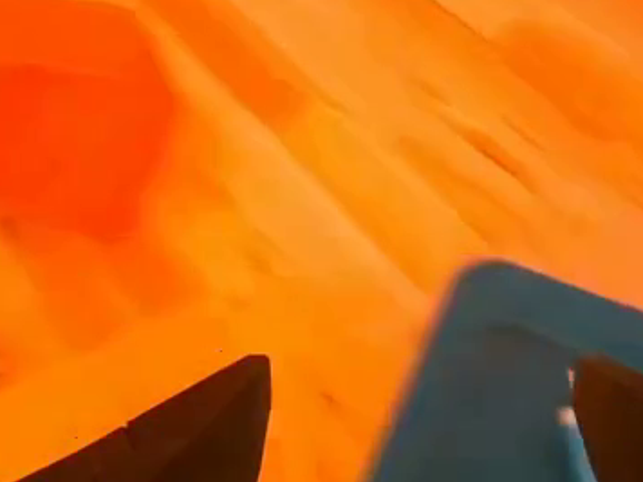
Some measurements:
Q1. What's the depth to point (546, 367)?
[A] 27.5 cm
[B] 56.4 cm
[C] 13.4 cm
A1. [A] 27.5 cm

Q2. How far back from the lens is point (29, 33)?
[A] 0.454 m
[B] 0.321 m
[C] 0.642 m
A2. [A] 0.454 m

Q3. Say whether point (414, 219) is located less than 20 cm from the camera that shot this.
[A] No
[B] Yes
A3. [A] No

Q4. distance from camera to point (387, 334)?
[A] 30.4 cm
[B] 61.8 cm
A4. [A] 30.4 cm

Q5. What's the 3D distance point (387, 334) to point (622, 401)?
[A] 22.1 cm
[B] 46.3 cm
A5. [A] 22.1 cm

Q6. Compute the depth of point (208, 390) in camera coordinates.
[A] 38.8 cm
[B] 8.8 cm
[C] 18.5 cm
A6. [B] 8.8 cm

